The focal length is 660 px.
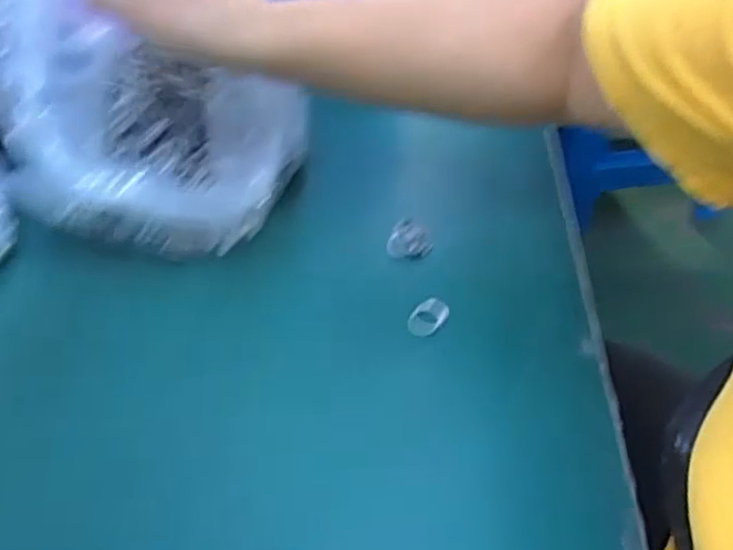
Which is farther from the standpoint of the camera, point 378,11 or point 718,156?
point 378,11

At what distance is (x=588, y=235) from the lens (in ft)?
3.97

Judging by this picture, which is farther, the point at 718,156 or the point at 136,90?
the point at 136,90

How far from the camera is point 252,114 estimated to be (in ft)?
1.64

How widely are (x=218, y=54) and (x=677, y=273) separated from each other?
3.424ft

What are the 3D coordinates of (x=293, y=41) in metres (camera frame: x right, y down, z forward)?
(-0.042, -0.135, 0.378)

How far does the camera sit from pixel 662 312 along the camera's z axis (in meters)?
1.19

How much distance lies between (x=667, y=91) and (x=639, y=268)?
1001 millimetres

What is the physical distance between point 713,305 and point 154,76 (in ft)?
3.49

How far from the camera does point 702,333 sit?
1.17 m

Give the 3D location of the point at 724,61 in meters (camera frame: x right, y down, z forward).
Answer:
(0.142, -0.084, 0.248)

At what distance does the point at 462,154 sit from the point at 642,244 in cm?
80.5

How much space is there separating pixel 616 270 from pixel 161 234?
968 mm

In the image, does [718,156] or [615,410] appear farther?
[615,410]

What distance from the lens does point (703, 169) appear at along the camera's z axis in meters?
0.31

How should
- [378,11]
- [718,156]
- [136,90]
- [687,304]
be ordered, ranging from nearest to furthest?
[718,156]
[378,11]
[136,90]
[687,304]

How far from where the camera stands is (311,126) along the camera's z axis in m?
0.51

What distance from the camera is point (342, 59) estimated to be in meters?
0.38

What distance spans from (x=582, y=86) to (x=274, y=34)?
0.18m

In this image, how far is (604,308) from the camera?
1.22 metres

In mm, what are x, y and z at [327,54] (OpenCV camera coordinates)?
(-22, -129, 381)

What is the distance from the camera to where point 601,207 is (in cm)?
119.5

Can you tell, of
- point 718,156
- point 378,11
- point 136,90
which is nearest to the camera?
point 718,156
